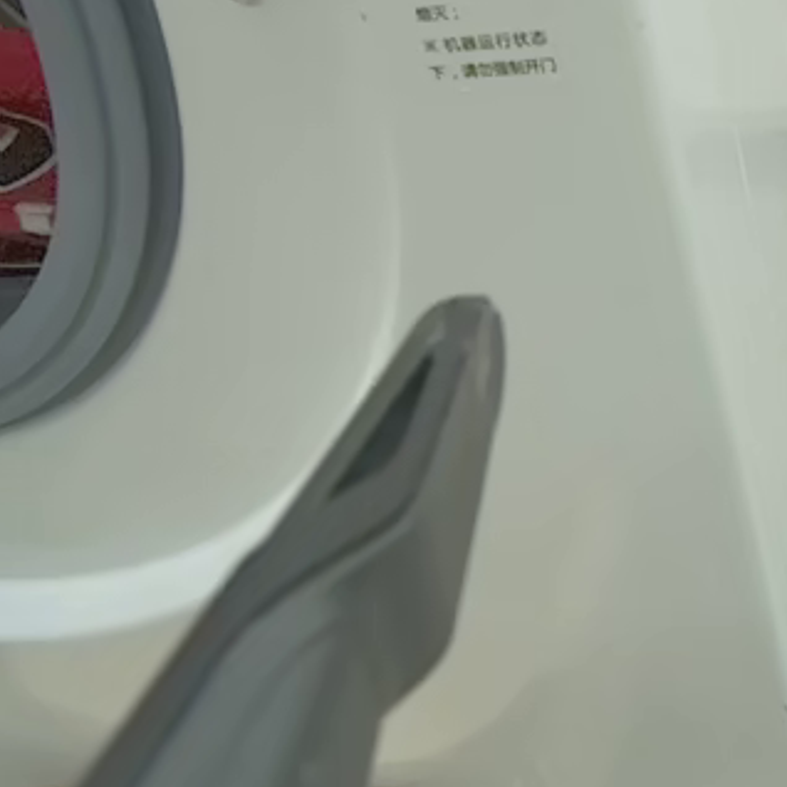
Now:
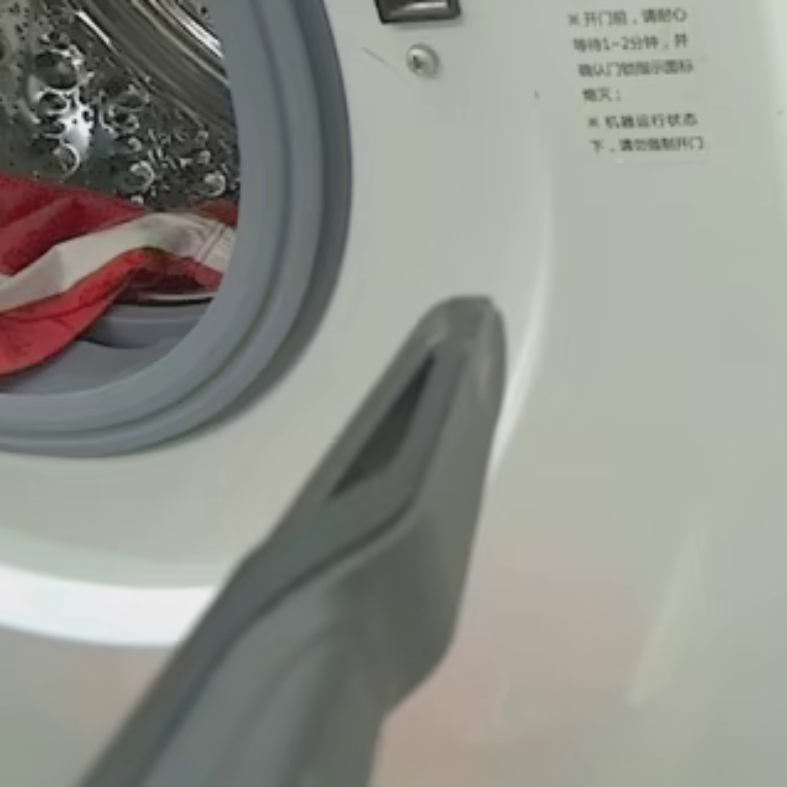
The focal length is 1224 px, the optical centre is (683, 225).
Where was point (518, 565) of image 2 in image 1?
hidden
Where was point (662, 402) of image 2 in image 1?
[536, 357]
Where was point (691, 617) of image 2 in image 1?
[589, 585]
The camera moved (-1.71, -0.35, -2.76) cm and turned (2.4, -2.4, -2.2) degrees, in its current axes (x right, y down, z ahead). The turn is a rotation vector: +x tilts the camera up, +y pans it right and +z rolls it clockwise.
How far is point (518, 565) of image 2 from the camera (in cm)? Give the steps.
Same point in image 1: hidden, so can't triangulate
Depth ≈ 33.7 cm
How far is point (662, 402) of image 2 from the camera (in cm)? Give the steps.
Same point in image 1: (536, 357)
Lens distortion: small
Without the rotation = (536, 357) rotated by (-2.4, 2.4, 2.2) degrees = (581, 404)
Parallax in x = 581 - 662 = -81 px
Pixels from centre = 581 - 683 = -102 px
Depth = (focal length × move right - pixels from centre × move ahead) / parallax = (1224 × (-1.71) - (-102) × (-2.76)) / (-81) = (-2093.04 - 281.52) / (-81) = -2374.56 / (-81) = 29.3 cm
